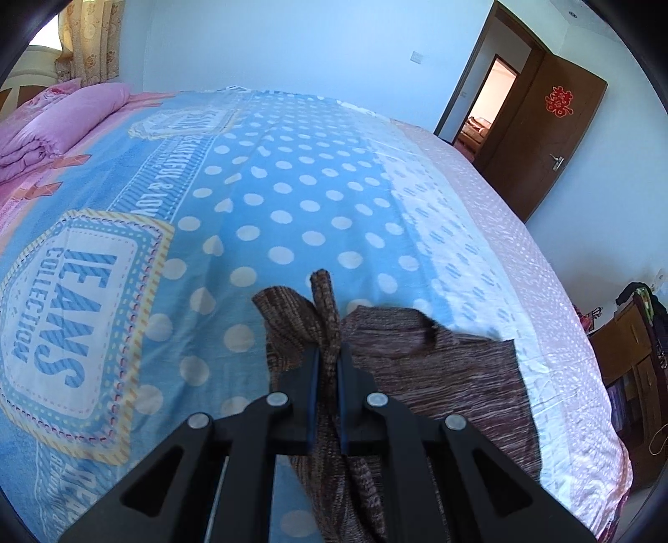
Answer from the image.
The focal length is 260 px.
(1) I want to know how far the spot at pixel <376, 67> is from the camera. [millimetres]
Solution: 1366 millimetres
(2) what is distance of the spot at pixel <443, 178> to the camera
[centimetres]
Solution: 63.1 centimetres
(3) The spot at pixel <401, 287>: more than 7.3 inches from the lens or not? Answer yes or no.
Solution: yes
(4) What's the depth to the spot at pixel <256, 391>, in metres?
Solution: 0.210 metres
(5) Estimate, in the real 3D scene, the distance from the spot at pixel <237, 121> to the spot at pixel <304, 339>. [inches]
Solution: 25.9 inches
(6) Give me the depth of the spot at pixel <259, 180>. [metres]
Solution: 0.393 metres
